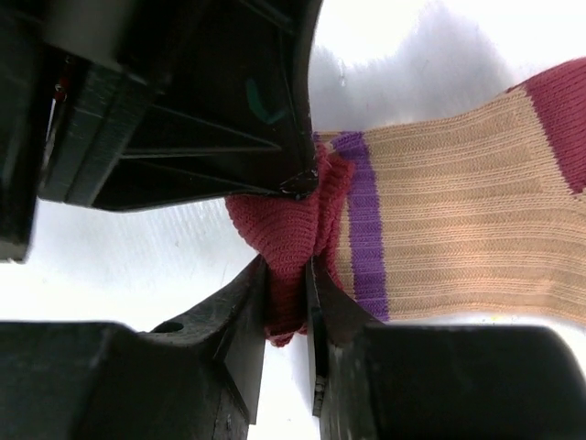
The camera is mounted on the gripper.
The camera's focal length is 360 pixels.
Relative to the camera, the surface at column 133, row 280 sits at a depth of 18.1 centimeters.
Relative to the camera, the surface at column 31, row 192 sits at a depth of 6.4 centimeters.
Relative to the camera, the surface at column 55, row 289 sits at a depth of 19.3 centimeters.
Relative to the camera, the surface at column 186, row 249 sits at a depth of 17.2 centimeters.
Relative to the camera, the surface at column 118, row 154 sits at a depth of 7.0 centimeters.
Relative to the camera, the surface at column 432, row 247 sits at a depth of 13.9 centimeters.
